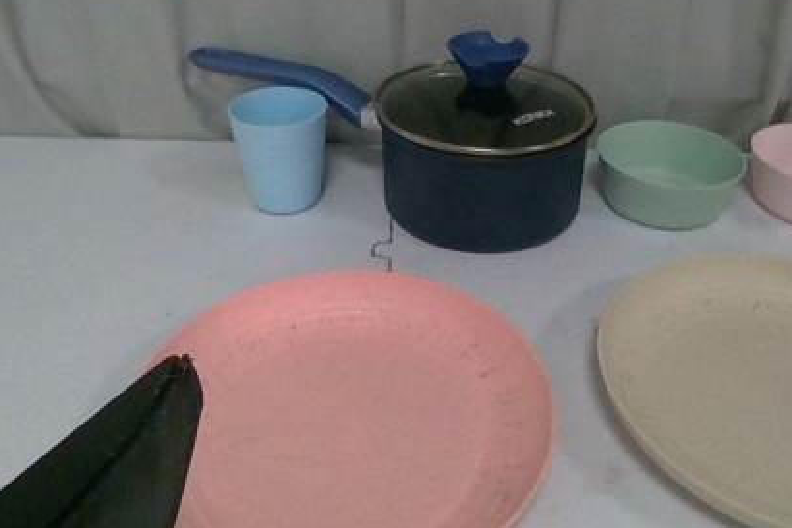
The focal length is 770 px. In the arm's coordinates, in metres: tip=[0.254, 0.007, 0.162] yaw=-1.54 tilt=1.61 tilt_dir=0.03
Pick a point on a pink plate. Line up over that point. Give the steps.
Pink plate: pixel (352, 428)
Spot straight below the gripper: below the image
Gap right in the image ≈ -0.040 m
Gap up in the image ≈ 0.237 m
Image right, in the arm's axes = (cos(yaw), sin(yaw)) = (cos(-1.54), sin(-1.54)) = (0.031, -1.000)
Image up, in the arm's axes = (-sin(yaw), cos(yaw)) = (1.000, 0.031)
Move = gap right × image right + gap up × image up = -0.040 × (0.031, -1.000) + 0.237 × (1.000, 0.031) = (0.236, 0.047) m
Goal = tip + move = (0.254, 0.007) + (0.236, 0.047) = (0.490, 0.054) m
Length of the move = √(0.236² + 0.047²) = 0.241 m
Lined up before the move (within 0.02 m)? 0.241 ≥ 0.02, so no
